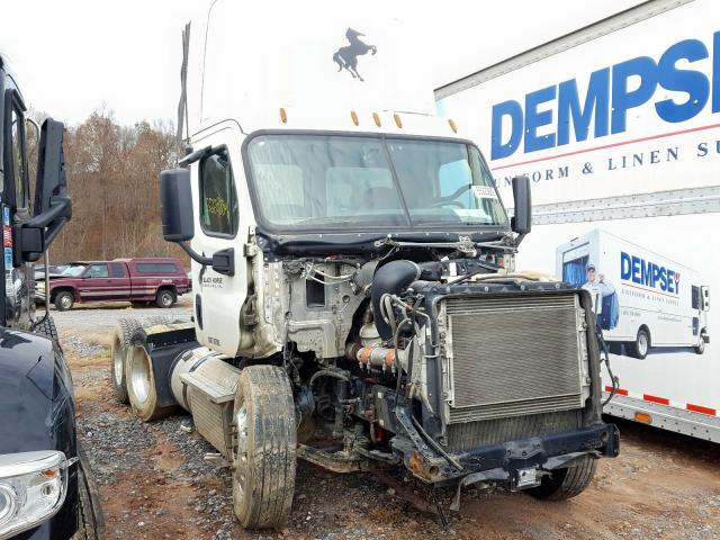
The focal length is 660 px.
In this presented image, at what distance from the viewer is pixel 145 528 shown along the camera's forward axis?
4391mm

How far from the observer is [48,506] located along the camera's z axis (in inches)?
83.0

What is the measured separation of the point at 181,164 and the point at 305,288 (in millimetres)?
1992

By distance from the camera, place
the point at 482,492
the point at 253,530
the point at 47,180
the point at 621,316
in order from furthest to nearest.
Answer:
the point at 621,316 > the point at 482,492 > the point at 253,530 > the point at 47,180

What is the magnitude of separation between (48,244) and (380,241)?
2.07 m

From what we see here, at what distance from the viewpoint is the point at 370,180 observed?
492 centimetres

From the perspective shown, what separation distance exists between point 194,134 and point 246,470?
3056mm

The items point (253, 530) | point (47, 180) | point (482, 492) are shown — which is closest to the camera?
point (47, 180)

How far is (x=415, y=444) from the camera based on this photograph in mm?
3660

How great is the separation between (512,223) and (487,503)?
7.22 feet

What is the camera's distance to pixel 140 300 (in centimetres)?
2317

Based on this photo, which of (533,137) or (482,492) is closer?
(482,492)

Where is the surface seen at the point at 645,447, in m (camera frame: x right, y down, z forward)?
(2.75, 1.71, 6.32)

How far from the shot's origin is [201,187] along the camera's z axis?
5.50 meters

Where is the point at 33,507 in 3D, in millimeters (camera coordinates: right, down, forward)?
(-1034, 753, 2076)

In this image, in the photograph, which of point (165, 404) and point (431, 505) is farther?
point (165, 404)

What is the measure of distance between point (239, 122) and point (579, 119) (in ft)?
10.8

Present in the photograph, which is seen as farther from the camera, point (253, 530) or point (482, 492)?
point (482, 492)

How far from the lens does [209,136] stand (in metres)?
5.33

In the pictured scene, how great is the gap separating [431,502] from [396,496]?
0.34m

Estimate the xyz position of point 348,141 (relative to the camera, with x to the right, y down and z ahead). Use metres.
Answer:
(-0.09, -0.98, 4.99)

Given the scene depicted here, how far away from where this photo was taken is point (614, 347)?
6098mm

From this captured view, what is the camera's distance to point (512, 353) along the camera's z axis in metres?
3.86
